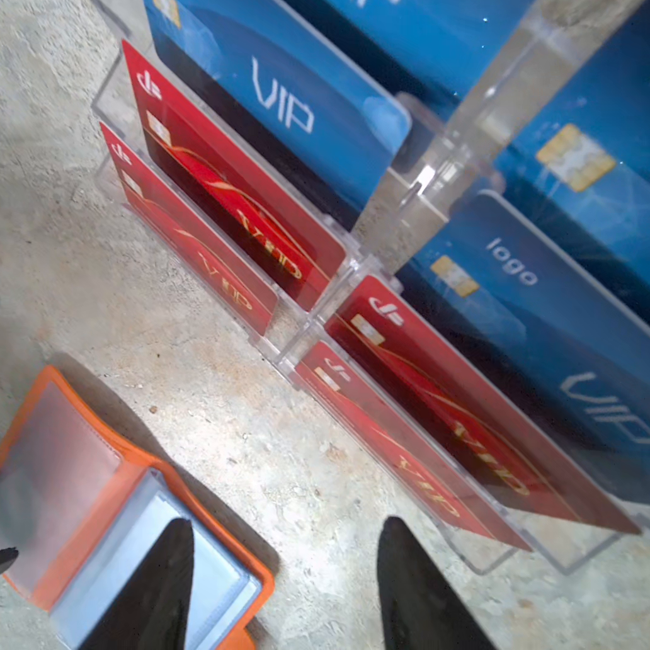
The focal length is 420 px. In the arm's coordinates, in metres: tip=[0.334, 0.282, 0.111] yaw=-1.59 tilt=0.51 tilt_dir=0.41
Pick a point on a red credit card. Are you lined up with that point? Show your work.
Red credit card: at (149, 186)
Where the gripper would land: (322, 421)
Error right in the picture ≈ -0.060 m
Error up in the picture ≈ 0.090 m
Picture right, in the arm's axes = (cos(yaw), sin(yaw)) = (cos(-1.59), sin(-1.59)) = (-0.019, -1.000)
Picture up, in the arm's axes = (-sin(yaw), cos(yaw)) = (1.000, -0.019)
Move = error right · picture right + error up · picture up = -0.060 · (-0.019, -1.000) + 0.090 · (1.000, -0.019) = (0.091, 0.058) m
Goal = tip + move = (0.334, 0.282) + (0.091, 0.058) = (0.425, 0.340) m
Distance to move = √(0.091² + 0.058²) = 0.108 m
Lined up (within 0.02 m)? 0.108 ≥ 0.02, so no
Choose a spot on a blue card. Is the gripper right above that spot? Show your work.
Blue card: at (321, 121)
Where the gripper would land: (322, 421)
Error right in the picture ≈ 0.010 m
Error up in the picture ≈ 0.090 m
Picture right, in the arm's axes = (cos(yaw), sin(yaw)) = (cos(-1.59), sin(-1.59)) = (-0.019, -1.000)
Picture up, in the arm's axes = (-sin(yaw), cos(yaw)) = (1.000, -0.019)
Move = error right · picture right + error up · picture up = 0.010 · (-0.019, -1.000) + 0.090 · (1.000, -0.019) = (0.090, -0.012) m
Goal = tip + move = (0.334, 0.282) + (0.090, -0.012) = (0.424, 0.270) m
Distance to move = √(0.090² + (-0.012)²) = 0.091 m
Lined up (within 0.02 m)? 0.091 ≥ 0.02, so no
